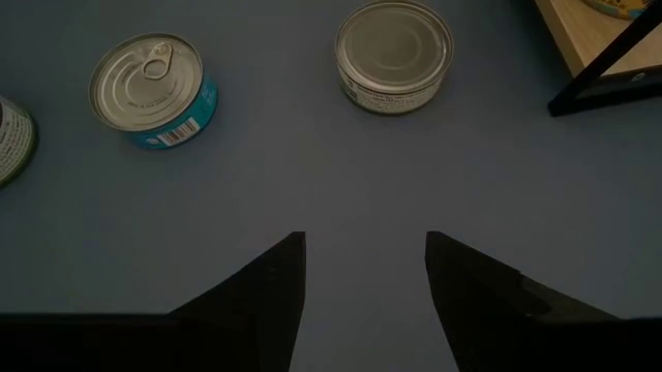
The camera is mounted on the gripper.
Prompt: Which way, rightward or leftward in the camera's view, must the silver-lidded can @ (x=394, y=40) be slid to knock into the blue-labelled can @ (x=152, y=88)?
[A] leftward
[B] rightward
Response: A

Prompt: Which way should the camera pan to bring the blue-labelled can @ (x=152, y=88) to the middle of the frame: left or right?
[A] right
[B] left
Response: B

